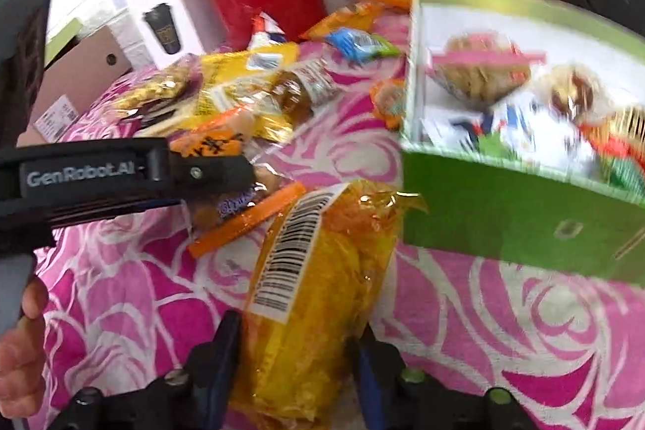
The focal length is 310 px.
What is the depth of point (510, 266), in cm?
12.0
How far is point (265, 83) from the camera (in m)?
0.193
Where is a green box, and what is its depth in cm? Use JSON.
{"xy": [502, 209], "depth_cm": 9.2}
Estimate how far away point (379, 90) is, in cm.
19.4
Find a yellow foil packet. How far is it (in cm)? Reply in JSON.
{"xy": [325, 252], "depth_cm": 9.3}
